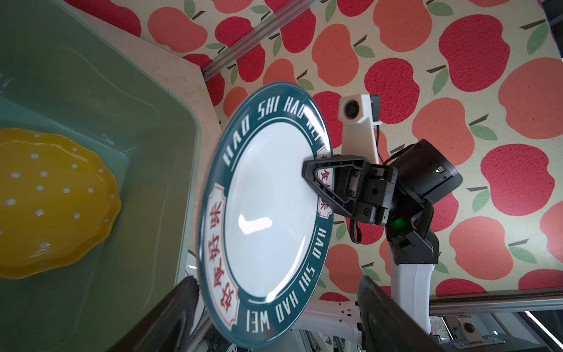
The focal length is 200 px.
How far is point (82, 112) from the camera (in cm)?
33.2
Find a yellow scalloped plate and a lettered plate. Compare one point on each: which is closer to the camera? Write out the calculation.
Yellow scalloped plate: at (59, 196), depth ≈ 30.4 cm
Lettered plate: at (266, 219), depth ≈ 15.5 cm
Comparison: 15.5 < 30.4
Answer: lettered plate
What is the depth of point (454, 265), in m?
0.609
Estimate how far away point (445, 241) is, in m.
0.608
